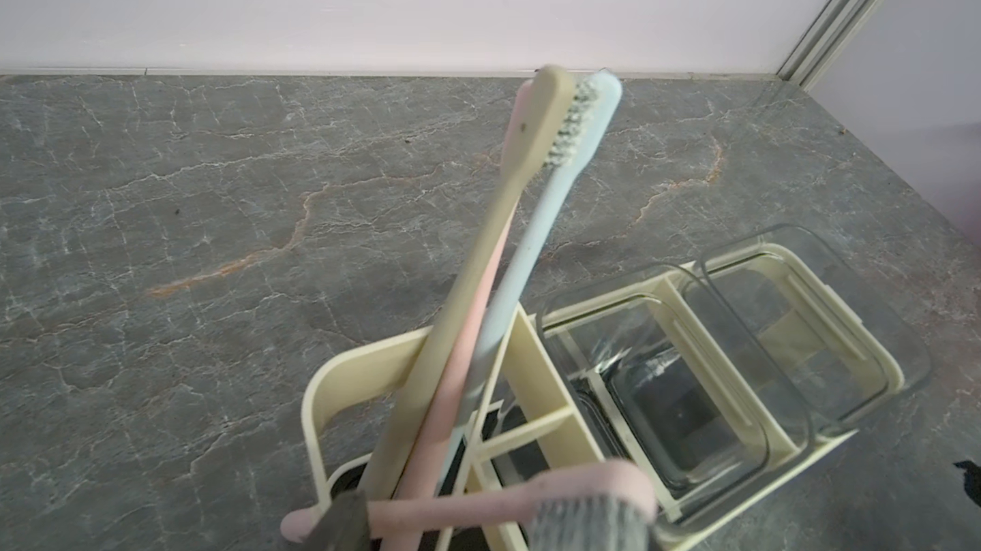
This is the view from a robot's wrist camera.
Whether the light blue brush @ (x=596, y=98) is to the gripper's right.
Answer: Yes
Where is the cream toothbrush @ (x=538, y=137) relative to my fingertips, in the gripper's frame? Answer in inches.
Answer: 0.6 in right; 2.5 in up; 1.8 in forward
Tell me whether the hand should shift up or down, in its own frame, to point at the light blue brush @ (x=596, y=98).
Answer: Up
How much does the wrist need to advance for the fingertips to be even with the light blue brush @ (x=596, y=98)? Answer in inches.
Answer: 1.9 in
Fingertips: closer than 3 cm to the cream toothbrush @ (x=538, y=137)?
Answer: No
